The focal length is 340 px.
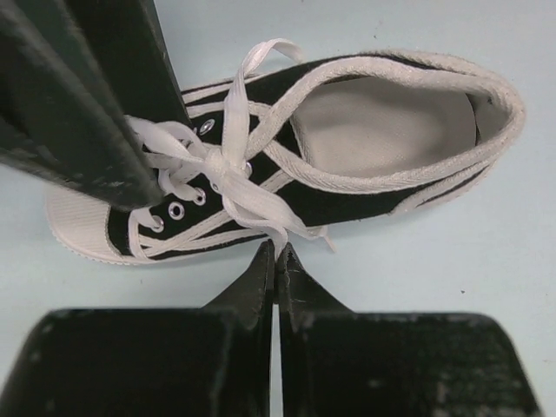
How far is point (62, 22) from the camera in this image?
0.072 m

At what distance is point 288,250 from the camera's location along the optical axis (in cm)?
13.6

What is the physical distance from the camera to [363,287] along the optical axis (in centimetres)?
20.7

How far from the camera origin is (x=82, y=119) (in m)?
0.084

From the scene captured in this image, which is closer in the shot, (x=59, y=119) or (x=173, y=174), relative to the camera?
(x=59, y=119)

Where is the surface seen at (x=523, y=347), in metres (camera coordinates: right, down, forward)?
(0.142, 0.080, 0.196)

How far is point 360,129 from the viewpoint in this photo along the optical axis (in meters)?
0.166

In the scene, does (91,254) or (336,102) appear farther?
(91,254)

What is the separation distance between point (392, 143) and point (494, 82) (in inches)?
2.32

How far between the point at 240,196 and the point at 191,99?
6.5cm

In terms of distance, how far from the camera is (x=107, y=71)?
0.414ft

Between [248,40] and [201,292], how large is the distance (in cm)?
16.1

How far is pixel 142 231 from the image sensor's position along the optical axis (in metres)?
0.171

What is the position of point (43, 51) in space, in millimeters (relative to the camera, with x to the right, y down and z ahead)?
(-49, -33, 69)

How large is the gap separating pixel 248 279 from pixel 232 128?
0.056 meters

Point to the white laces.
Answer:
[228,166]

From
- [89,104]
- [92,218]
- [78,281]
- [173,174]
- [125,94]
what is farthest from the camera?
[78,281]

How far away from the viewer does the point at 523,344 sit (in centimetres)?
19.6
